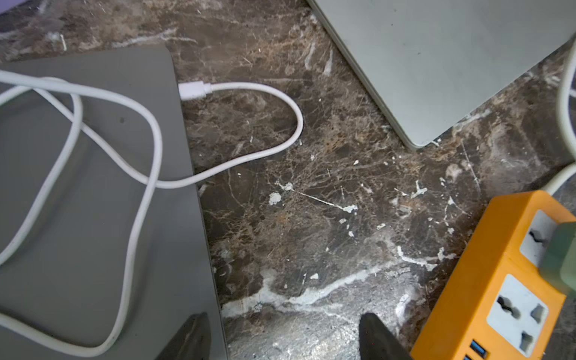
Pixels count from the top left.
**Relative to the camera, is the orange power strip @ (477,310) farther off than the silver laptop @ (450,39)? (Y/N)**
N

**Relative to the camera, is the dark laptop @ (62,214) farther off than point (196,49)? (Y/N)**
N

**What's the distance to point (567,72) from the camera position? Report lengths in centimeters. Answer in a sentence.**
In camera coordinates, point (567,72) has a depth of 22.2cm.

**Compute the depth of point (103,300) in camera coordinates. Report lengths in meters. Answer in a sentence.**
The range from the camera to point (103,300) is 0.138m.

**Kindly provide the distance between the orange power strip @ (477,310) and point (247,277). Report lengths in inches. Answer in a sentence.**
From the orange power strip @ (477,310) to point (247,277) it is 5.6in.

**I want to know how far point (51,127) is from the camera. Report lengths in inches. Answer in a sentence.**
Along the camera's viewing axis, point (51,127) is 6.0in out.

